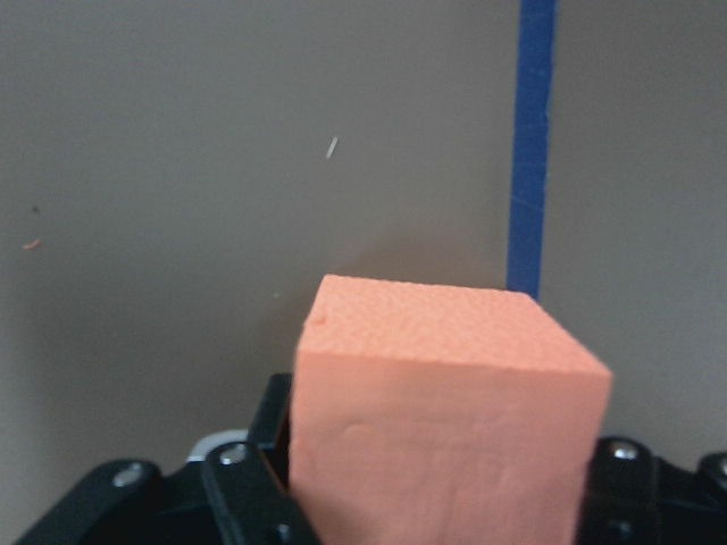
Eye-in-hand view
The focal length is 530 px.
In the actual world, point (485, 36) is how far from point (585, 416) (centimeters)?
Close to 11.6 cm.
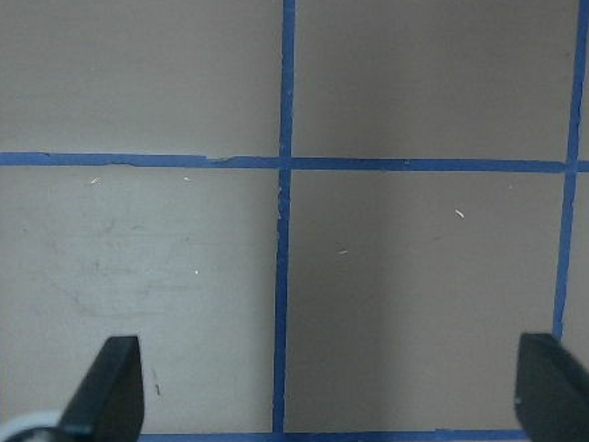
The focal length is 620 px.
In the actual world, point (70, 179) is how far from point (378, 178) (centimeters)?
Close to 25.0 cm.
